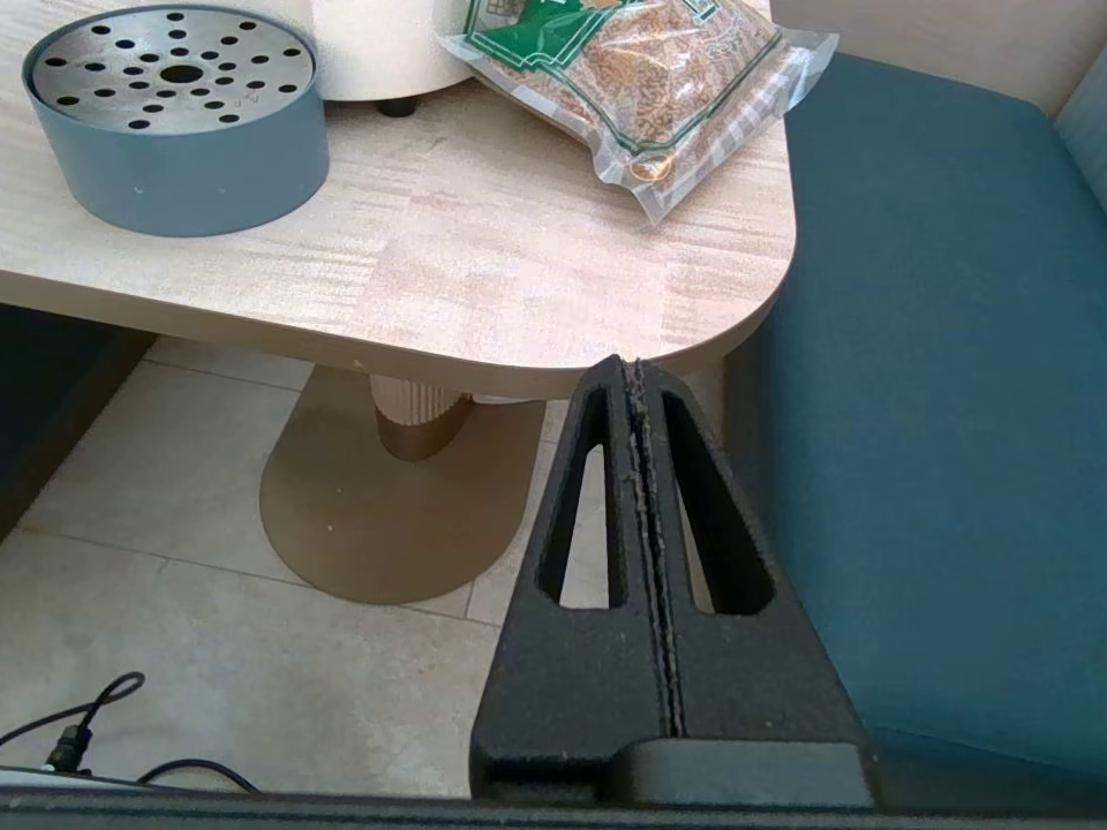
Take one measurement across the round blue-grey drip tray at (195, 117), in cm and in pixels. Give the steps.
True size: about 11.2 cm
Edge pixels: (48, 141), (318, 98)
Apparent size = sqrt((318 - 48)^2 + (141 - 98)^2) = 273 px
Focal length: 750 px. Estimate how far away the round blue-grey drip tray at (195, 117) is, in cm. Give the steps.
Distance from the camera = focal length * true size / apparent size = 750 * 11.2 / 273 = 30.8 cm
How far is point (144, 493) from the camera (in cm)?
104.0
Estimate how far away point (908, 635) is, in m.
0.588
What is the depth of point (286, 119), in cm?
32.4
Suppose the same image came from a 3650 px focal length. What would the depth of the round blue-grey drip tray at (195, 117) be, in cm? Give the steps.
Distance from the camera = focal length * true size / apparent size = 3650 * 11.2 / 273 = 149.7 cm
